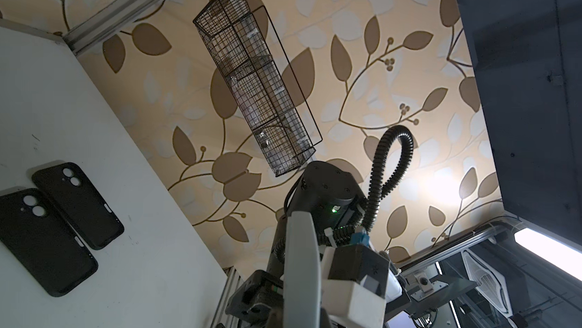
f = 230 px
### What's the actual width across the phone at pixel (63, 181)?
2.9 in

